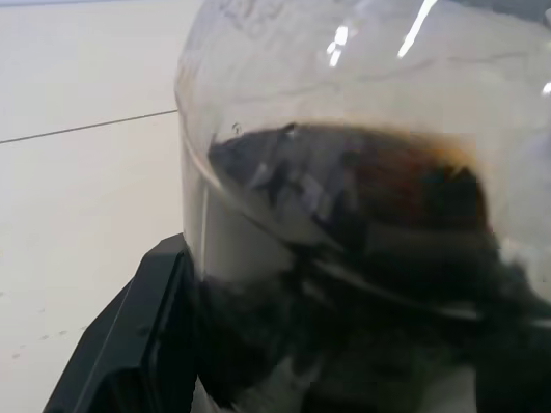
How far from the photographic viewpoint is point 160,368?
64 millimetres

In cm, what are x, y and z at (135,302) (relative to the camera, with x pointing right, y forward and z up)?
(-2.4, 6.9, -1.6)

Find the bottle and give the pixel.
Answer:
(361, 158)

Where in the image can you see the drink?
(361,189)

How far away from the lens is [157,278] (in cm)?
7.3

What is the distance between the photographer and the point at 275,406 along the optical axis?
0.070 m

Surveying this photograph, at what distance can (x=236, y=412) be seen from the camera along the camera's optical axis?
0.075 m

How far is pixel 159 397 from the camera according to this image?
0.063m

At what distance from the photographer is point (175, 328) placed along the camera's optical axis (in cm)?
7.0

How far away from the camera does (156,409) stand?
6.3 cm

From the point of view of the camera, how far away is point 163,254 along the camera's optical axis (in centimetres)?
7.9
